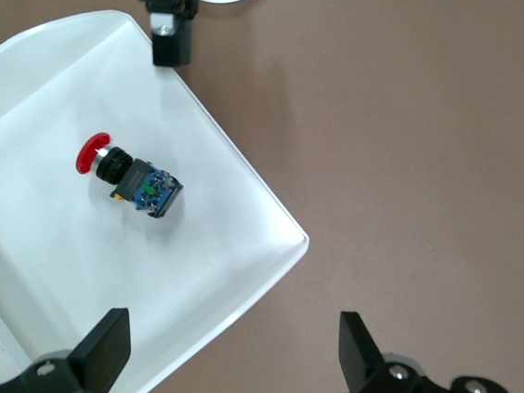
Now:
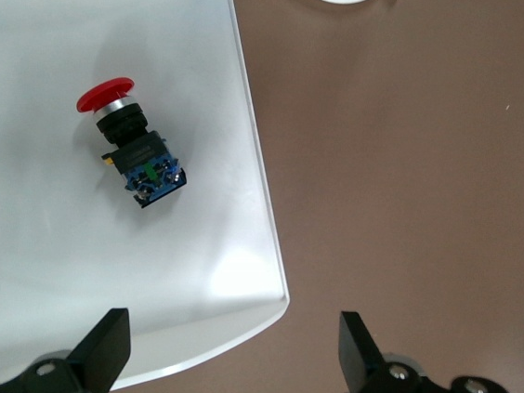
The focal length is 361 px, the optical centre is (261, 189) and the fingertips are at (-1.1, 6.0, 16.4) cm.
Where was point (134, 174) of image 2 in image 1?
[138, 197]
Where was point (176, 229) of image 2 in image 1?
[193, 225]
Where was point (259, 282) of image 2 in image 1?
[277, 233]
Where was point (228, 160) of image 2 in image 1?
[205, 154]
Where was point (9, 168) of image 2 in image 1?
[58, 240]
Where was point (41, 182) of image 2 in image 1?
[83, 238]
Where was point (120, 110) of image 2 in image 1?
[106, 156]
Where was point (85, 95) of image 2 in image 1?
[77, 159]
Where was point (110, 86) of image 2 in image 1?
[90, 143]
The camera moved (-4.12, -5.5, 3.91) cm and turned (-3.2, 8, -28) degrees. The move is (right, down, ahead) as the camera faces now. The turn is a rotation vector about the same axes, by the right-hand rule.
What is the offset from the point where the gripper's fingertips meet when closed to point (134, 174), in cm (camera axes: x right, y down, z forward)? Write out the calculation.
Match in image 1: (138, 197)
Lens distortion: small
Without the rotation = (138, 197) rotated by (3.2, -8, 28) degrees = (96, 102)
Parallax in y = 102 - 174 = -72 px
Pixels from centre = 102 - 189 = -87 px
Depth = (focal length · move down - pixels from centre · move ahead) / parallax = (361 · (-5.5) - (-87) · 3.91) / (-72) = (-1985.5 - (-340.17)) / (-72) = -1645.33 / (-72) = 22.9 cm
Right of the camera = (x - centre x) · depth / focal length = (134 - 261) · 22.9 / 361 = -8.1 cm
Down from the camera = (y - centre y) · depth / focal length = (174 - 189) · 22.9 / 361 = -1.0 cm
Offset = (right, down, depth) - fingertips = (-8.1, -1.0, 22.9) - (-1.1, 6.0, 16.4) = (-7.0, -7.0, 6.5) cm
Would the fingertips close on that exact spot? no
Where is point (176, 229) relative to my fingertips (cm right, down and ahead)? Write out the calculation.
Match in image 1: (193, 225)
Lens distortion: small
Without the rotation = (193, 225) rotated by (3.2, -8, 28) degrees = (137, 157)
Parallax in y = 157 - 229 = -72 px
Pixels from centre = 157 - 189 = -32 px
Depth = (focal length · move down - pixels from centre · move ahead) / parallax = (361 · (-5.5) - (-32) · 3.91) / (-72) = (-1985.5 - (-125.12)) / (-72) = -1860.38 / (-72) = 25.8 cm
Right of the camera = (x - centre x) · depth / focal length = (176 - 261) · 25.8 / 361 = -6.1 cm
Down from the camera = (y - centre y) · depth / focal length = (229 - 189) · 25.8 / 361 = 2.9 cm
Offset = (right, down, depth) - fingertips = (-6.1, 2.9, 25.8) - (-1.1, 6.0, 16.4) = (-5.0, -3.1, 9.4) cm
Would the fingertips close on that exact spot? no
